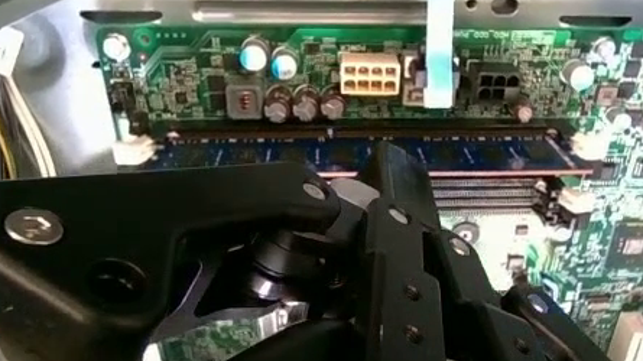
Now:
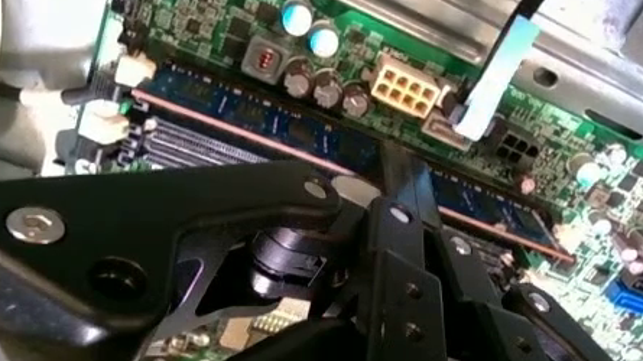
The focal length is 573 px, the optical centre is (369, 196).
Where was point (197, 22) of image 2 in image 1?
[182, 93]
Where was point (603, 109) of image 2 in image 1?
[577, 9]
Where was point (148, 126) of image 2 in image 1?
hidden
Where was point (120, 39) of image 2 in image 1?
[130, 132]
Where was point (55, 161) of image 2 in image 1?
hidden
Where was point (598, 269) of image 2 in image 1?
out of view
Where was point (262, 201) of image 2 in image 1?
on the gripper
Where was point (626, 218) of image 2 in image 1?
out of view
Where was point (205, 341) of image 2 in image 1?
hidden
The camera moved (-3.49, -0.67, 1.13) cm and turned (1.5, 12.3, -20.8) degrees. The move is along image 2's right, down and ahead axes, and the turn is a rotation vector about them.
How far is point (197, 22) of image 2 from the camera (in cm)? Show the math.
In image 1: (182, 93)
Lens distortion: small
With the camera's turn undone = (182, 93) rotated by (-1.5, -12.3, 20.8) degrees = (91, 11)
Shift in x = 91 - 197 = -106 px
Pixels from centre = 91 - 369 = -278 px
Depth = (focal length * move right - pixels from centre * move ahead) / shift = (573 * (-3.49) - (-278) * 1.13) / (-106) = (-1999.77 - (-314.14)) / (-106) = -1685.63 / (-106) = 15.9 cm
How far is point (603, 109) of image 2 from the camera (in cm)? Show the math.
In image 1: (577, 9)
Lens distortion: small
With the camera's turn undone = (577, 9) rotated by (-1.5, -12.3, 20.8) degrees = (493, 95)
Shift in x = 493 - 603 = -110 px
Pixels from centre = 493 - 369 = 124 px
Depth = (focal length * move right - pixels from centre * move ahead) / shift = (573 * (-3.49) - 124 * 1.13) / (-110) = (-1999.77 - 140.12) / (-110) = -2139.89 / (-110) = 19.5 cm
